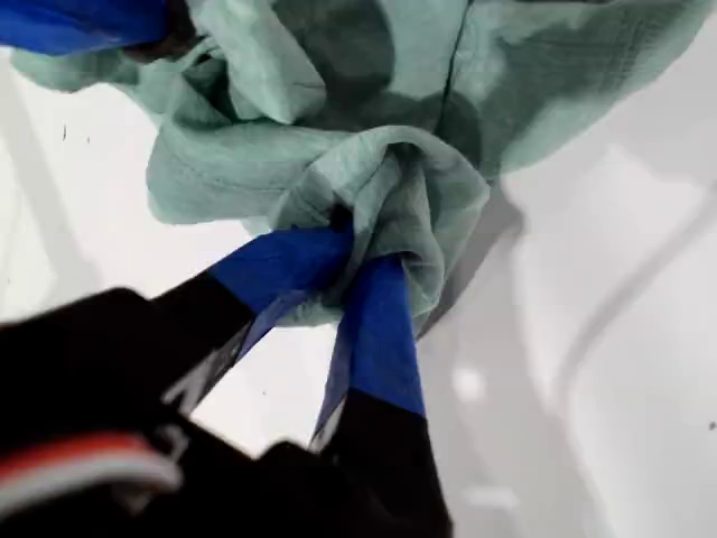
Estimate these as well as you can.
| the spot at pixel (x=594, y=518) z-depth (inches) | 9 |
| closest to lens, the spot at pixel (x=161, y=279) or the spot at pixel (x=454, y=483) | spot at pixel (x=454, y=483) |
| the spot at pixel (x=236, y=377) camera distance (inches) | 12 |
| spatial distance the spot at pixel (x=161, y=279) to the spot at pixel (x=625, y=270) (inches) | 10 |
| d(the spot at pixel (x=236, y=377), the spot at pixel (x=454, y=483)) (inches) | 5 |
